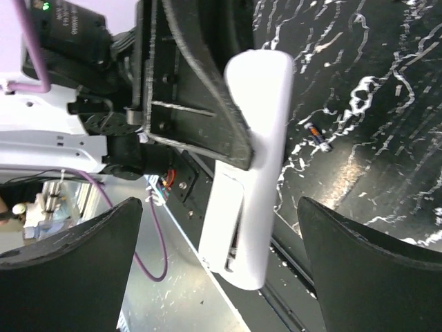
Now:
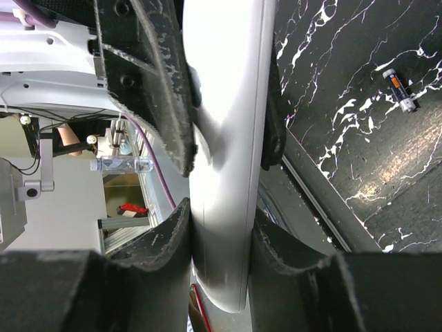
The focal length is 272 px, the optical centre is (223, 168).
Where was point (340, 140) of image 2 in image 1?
[281, 178]
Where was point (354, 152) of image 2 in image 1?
[293, 186]
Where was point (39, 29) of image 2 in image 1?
[21, 94]
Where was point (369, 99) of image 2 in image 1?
[297, 145]
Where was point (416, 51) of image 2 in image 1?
[323, 110]
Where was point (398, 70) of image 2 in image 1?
[314, 123]
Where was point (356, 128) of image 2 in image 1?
[292, 168]
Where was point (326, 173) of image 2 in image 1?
[274, 207]
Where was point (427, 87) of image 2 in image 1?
[334, 134]
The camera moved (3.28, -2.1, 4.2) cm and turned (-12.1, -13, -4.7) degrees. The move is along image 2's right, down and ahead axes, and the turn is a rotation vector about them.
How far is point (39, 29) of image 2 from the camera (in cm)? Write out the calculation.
In image 1: (21, 94)
Lens distortion: small
Without the rotation = (21, 94) rotated by (12.1, 13, 4.7) degrees = (100, 28)
Parallax in x = 100 - 39 = 61 px
Pixels from centre = 100 - 223 = -123 px
Depth = (focal length * move right - pixels from centre * move ahead) / parallax = (272 * 3.28 - (-123) * 4.2) / 61 = (892.16 - (-516.6)) / 61 = 1408.76 / 61 = 23.1 cm
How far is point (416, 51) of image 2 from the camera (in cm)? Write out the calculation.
In image 1: (323, 110)
Lens distortion: small
Without the rotation = (323, 110) rotated by (12.1, 13, 4.7) degrees = (421, 47)
Parallax in x = 421 - 416 = 5 px, too small to triangulate
Depth by eye ~ 23.4 cm
